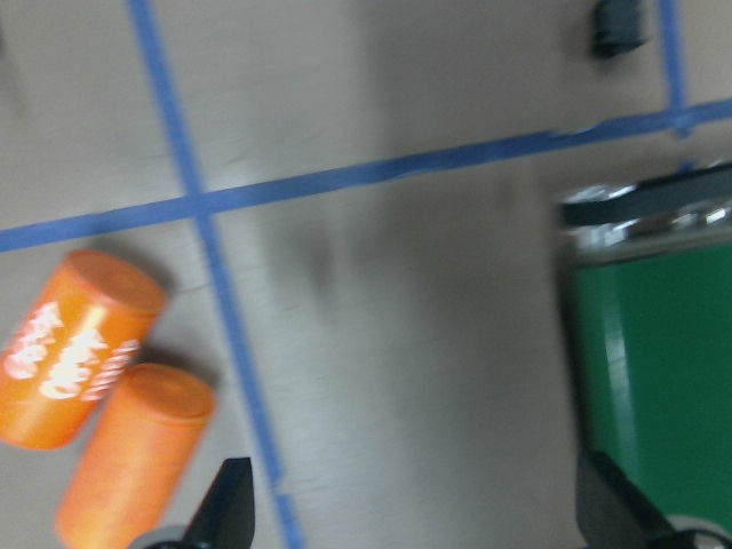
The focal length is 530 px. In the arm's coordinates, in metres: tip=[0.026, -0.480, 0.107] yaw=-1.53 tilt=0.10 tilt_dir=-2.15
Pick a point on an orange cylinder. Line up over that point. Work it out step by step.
Orange cylinder: at (97, 308)
Spot straight below the gripper: (377, 351)
Gap right in the picture ≈ -0.119 m
Gap up in the picture ≈ 0.037 m
Picture right, in the arm's axes = (cos(yaw), sin(yaw)) = (cos(-1.53), sin(-1.53)) = (0.041, -0.999)
Picture up, in the arm's axes = (-sin(yaw), cos(yaw)) = (0.999, 0.041)
Move = gap right × picture right + gap up × picture up = -0.119 × (0.041, -0.999) + 0.037 × (0.999, 0.041) = (0.032, 0.120) m
New position = tip + move = (0.026, -0.480) + (0.032, 0.120) = (0.058, -0.360) m
Distance to move = √(0.032² + 0.120²) = 0.124 m
Already lined up (within 0.02 m)? 0.124 ≥ 0.02, so no
